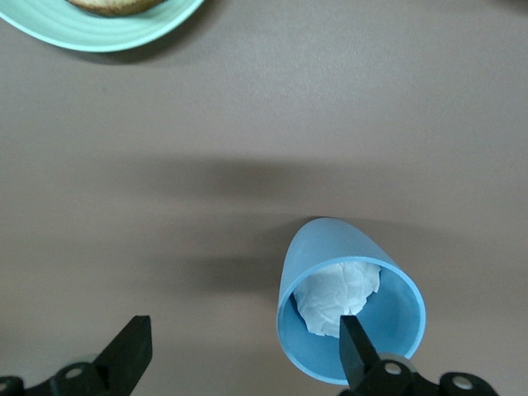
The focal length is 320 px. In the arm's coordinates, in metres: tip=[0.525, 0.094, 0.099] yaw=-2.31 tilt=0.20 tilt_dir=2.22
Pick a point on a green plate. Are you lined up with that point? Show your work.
Green plate: at (54, 21)
Spot straight below the gripper: (258, 239)
Offset right in the image ~ -0.136 m
Offset up in the image ~ 0.166 m
Image right, in the arm's axes = (cos(yaw), sin(yaw)) = (cos(-2.31), sin(-2.31)) = (-0.674, -0.739)
Image up, in the arm's axes = (-sin(yaw), cos(yaw)) = (0.739, -0.674)
Move = offset right * image right + offset up * image up = -0.136 * (-0.674, -0.739) + 0.166 * (0.739, -0.674) = (0.214, -0.011) m
Goal = tip + move = (0.525, 0.094) + (0.214, -0.011) = (0.739, 0.083) m
Distance to move = sqrt(0.214**2 + (-0.011)**2) = 0.214 m
Lined up (within 0.02 m)? 0.214 >= 0.02, so no
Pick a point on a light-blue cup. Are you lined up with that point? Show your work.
Light-blue cup: at (391, 318)
Spot straight below the gripper: (258, 239)
Offset right in the image ~ 0.087 m
Offset up in the image ~ -0.021 m
Image right, in the arm's axes = (cos(yaw), sin(yaw)) = (cos(-2.31), sin(-2.31)) = (-0.674, -0.739)
Image up, in the arm's axes = (-sin(yaw), cos(yaw)) = (0.739, -0.674)
Move = offset right * image right + offset up * image up = 0.087 * (-0.674, -0.739) + (-0.021) * (0.739, -0.674) = (-0.074, -0.050) m
Goal = tip + move = (0.525, 0.094) + (-0.074, -0.050) = (0.451, 0.044) m
Distance to move = sqrt((-0.074)**2 + (-0.050)**2) = 0.089 m
Lined up (within 0.02 m)? 0.089 >= 0.02, so no
